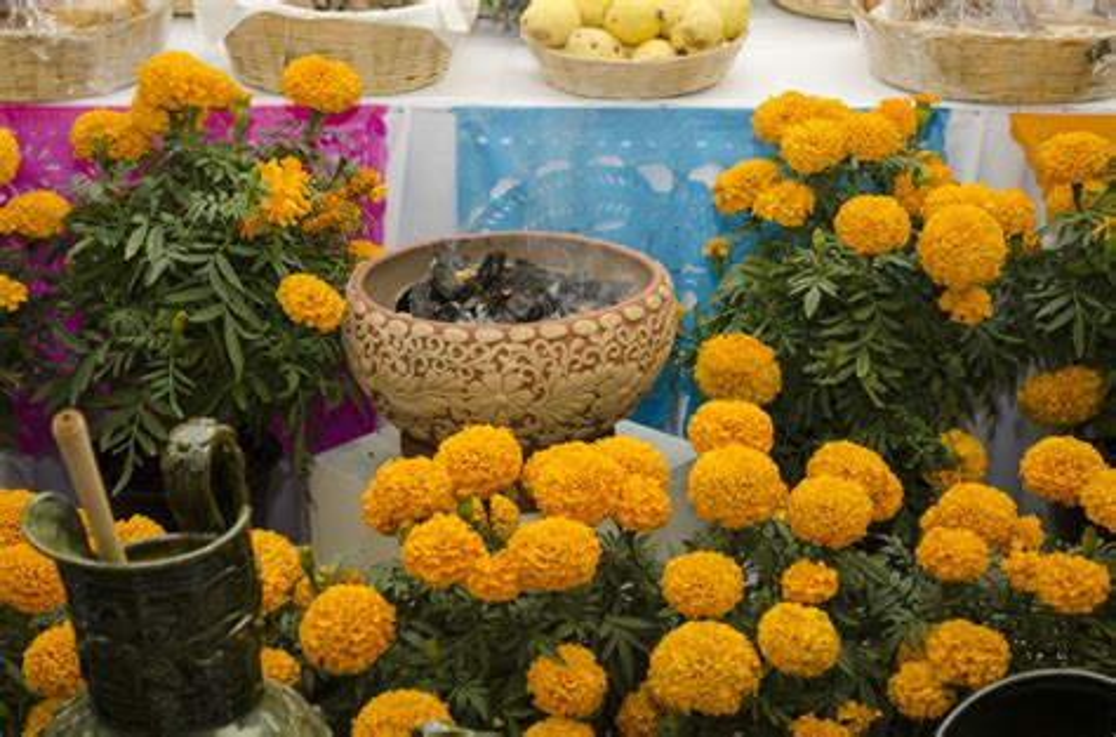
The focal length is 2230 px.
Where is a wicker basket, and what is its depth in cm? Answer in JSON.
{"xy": [337, 43], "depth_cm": 234.4}
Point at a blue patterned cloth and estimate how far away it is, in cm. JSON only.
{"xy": [610, 189], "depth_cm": 238.2}
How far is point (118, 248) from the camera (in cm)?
207.7
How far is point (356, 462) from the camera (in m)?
2.200
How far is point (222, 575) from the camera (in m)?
1.384
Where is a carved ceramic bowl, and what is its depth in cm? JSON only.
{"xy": [509, 356], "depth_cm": 197.4}
